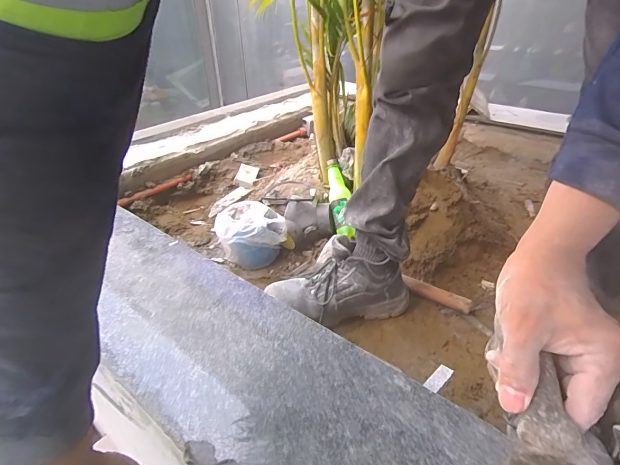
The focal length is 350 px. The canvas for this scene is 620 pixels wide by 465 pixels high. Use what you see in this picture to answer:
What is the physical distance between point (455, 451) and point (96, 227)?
38.0 centimetres

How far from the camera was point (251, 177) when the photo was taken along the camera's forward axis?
1200mm

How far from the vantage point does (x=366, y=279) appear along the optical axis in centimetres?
63.4

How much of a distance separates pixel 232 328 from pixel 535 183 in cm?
108.6

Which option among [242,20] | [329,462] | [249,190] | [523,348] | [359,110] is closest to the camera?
[523,348]

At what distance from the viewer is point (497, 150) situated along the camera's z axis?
1.31 metres

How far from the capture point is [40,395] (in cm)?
22.2

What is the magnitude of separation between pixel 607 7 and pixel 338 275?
49.2 centimetres

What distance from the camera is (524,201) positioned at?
108.2cm

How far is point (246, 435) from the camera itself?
1.208 feet

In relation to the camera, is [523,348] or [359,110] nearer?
[523,348]

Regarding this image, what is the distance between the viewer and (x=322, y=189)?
92.2cm

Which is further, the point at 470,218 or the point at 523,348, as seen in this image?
the point at 470,218

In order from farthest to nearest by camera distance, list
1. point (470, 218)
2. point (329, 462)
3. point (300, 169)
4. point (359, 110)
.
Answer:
point (300, 169) → point (470, 218) → point (359, 110) → point (329, 462)

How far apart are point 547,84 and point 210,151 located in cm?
142.9

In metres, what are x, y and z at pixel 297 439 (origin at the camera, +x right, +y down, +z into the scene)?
(-0.012, 0.210, 0.365)

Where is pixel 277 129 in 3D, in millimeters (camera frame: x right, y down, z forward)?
(-134, -428, 1456)

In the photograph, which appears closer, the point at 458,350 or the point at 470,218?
the point at 458,350

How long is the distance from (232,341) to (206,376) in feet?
0.18

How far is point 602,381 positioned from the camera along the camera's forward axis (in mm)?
215

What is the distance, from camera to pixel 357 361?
440mm

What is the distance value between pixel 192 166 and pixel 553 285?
3.674 feet

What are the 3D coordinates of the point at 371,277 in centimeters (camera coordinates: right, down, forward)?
(11.2, 8.1, 63.5)
